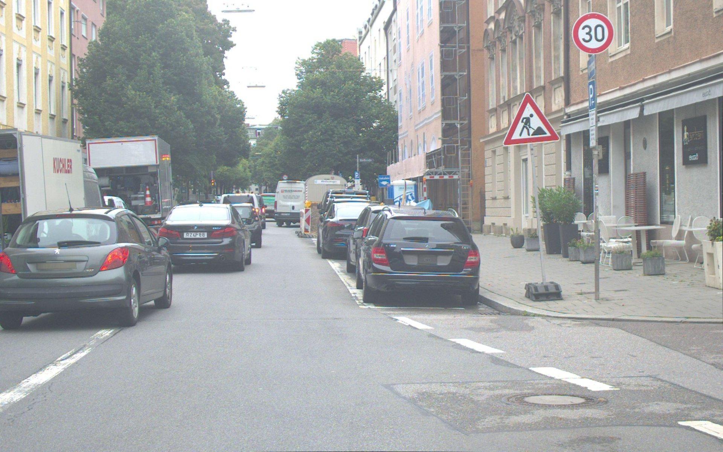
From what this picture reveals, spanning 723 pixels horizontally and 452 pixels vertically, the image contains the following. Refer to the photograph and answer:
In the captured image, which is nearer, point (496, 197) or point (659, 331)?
point (659, 331)

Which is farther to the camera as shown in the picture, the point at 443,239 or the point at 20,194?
the point at 20,194

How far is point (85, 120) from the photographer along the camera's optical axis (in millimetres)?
69179

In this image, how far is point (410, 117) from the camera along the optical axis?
7266 centimetres

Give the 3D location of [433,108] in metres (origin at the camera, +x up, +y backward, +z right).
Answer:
(5.26, -60.68, 3.53)

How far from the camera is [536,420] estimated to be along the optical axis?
8.87 metres

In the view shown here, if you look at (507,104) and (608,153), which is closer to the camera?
(608,153)

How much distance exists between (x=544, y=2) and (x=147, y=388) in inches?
1246

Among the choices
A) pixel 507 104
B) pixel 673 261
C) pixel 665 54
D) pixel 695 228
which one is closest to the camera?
pixel 673 261

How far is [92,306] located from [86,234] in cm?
87

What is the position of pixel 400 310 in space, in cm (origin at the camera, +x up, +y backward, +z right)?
(-127, -1848, 59)

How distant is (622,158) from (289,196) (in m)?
43.6

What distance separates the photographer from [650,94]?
95.1ft

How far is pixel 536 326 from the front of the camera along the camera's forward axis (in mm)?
16087

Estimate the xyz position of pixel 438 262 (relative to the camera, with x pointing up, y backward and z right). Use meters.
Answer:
(-0.58, -18.62, 1.15)

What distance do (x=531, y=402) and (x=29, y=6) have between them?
50295 millimetres

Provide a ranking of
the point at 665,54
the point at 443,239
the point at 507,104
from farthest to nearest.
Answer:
the point at 507,104
the point at 665,54
the point at 443,239

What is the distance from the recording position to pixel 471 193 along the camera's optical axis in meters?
54.0

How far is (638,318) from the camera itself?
1618 cm

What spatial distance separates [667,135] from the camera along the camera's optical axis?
1095 inches

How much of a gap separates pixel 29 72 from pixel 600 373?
160 ft

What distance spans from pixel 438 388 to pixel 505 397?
2.29 feet

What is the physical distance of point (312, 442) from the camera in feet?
27.2
